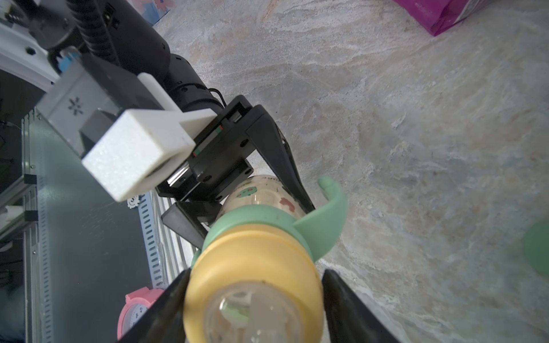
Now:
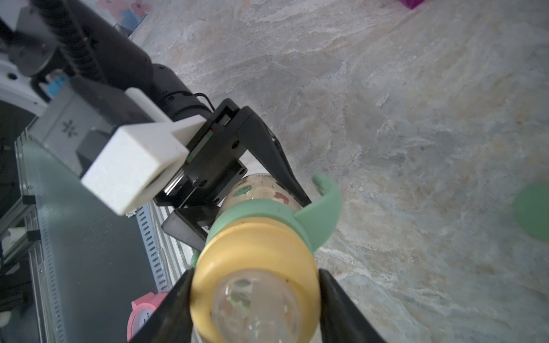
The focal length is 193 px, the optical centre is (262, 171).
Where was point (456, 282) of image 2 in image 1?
[459, 312]
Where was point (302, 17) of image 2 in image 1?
[325, 31]
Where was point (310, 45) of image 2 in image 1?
[330, 59]
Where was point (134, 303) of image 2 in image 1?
[128, 296]
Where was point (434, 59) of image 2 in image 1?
[453, 87]
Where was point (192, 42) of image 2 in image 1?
[212, 42]
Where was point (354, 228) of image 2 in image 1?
[360, 246]
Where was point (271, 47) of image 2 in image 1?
[291, 57]
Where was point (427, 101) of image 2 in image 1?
[443, 127]
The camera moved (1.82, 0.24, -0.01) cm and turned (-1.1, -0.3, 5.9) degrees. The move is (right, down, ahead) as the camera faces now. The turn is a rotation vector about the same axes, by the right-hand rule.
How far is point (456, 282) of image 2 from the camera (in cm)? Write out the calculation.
Same point in image 1: (459, 312)
Lens distortion: small, but non-square pixels can throw off triangulation
Depth by eye ≈ 23.2 cm
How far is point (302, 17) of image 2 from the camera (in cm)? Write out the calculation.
Same point in image 1: (325, 31)
Lens distortion: small, but non-square pixels can throw off triangulation
Depth by eye ≈ 33.4 cm
